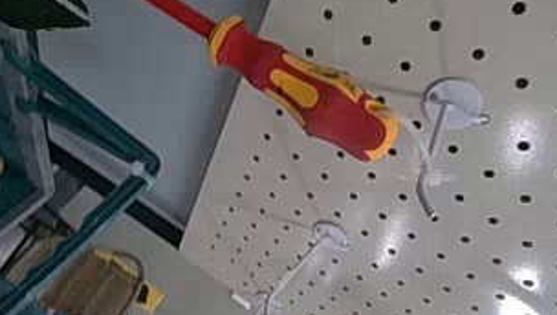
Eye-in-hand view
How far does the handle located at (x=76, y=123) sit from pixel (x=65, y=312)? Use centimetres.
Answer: The distance from pixel (x=65, y=312) to the handle located at (x=76, y=123) is 191.0 cm.
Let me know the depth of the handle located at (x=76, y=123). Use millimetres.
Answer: The distance between the lens and the handle located at (x=76, y=123) is 275 mm.
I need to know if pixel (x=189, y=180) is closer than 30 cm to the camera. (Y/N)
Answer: N
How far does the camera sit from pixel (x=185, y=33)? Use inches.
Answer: Relative to the camera, pixel (x=185, y=33) sits at a depth of 13.9 in.
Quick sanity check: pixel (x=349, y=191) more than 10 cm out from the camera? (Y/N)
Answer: Y
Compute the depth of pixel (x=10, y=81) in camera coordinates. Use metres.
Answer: The range from the camera to pixel (x=10, y=81) is 0.280 m.
